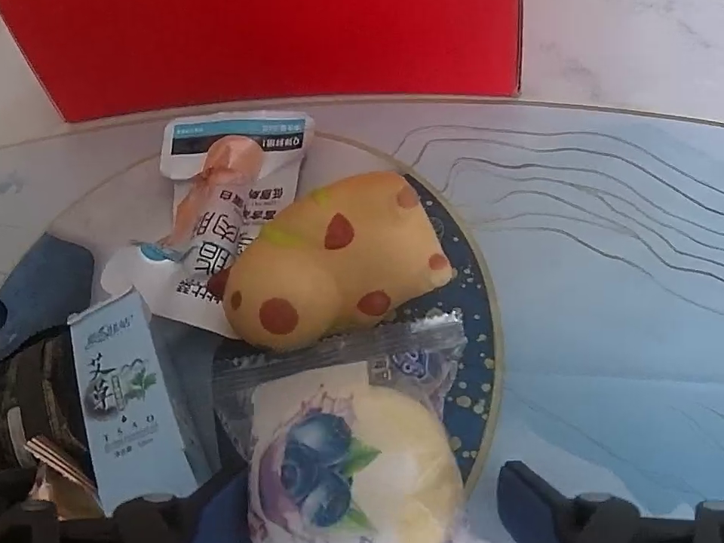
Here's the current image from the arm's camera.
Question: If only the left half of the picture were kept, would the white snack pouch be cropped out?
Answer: No

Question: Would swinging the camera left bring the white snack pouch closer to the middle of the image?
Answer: Yes

